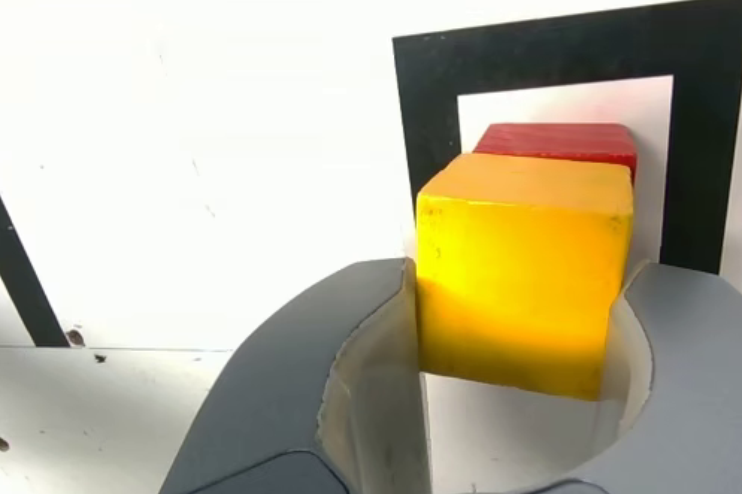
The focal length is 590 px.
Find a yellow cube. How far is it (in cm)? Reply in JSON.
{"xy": [523, 266], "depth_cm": 10.6}
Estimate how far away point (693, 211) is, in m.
0.18
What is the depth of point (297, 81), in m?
0.18
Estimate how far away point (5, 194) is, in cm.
23.2
